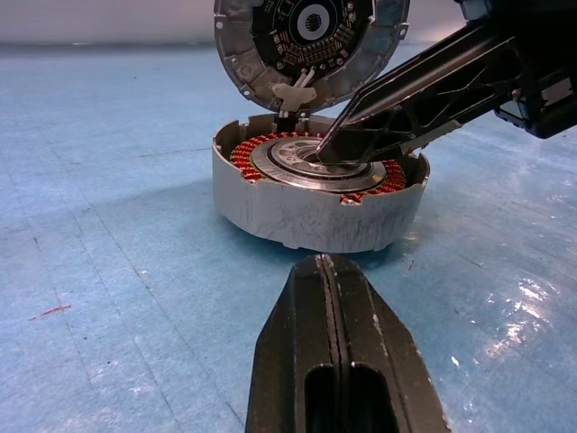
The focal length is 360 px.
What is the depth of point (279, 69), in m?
0.17
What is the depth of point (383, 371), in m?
0.06
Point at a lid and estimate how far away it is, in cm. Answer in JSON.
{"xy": [301, 54], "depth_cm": 16.7}
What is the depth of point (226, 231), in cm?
15.6
